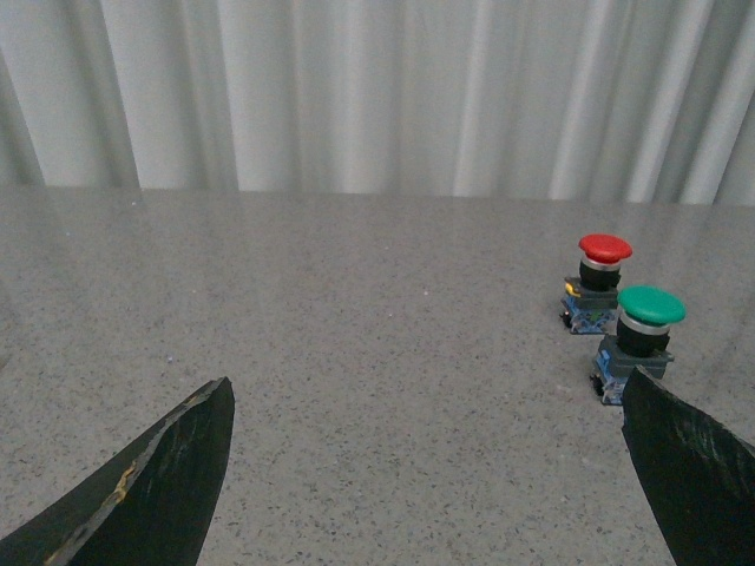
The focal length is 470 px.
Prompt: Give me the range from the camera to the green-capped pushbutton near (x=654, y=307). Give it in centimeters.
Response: 27.8 centimeters, roughly.

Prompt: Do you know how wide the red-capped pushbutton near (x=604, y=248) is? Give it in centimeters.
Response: About 3.6 centimeters.

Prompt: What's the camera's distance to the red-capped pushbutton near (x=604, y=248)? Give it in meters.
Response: It's about 0.351 meters away.

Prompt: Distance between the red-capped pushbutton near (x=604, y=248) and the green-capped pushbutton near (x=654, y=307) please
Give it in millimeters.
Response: approx 84 millimeters

